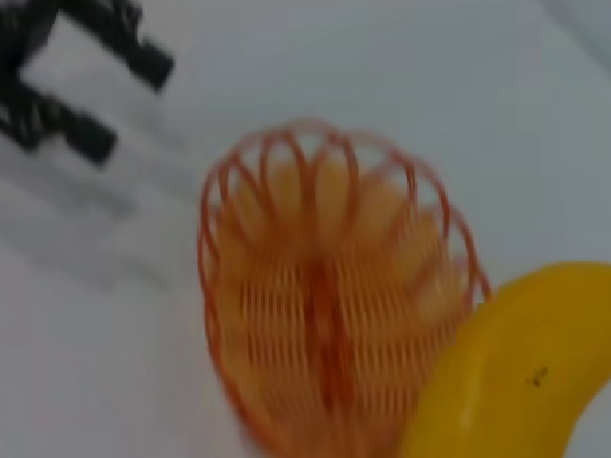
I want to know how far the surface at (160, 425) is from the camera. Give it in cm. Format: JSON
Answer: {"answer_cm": 32.1}
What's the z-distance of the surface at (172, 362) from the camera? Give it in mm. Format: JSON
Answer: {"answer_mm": 339}
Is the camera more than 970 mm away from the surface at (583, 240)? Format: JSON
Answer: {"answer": false}
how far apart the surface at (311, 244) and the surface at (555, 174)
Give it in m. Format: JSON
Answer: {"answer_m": 0.159}
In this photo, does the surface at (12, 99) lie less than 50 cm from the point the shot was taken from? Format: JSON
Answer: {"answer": true}
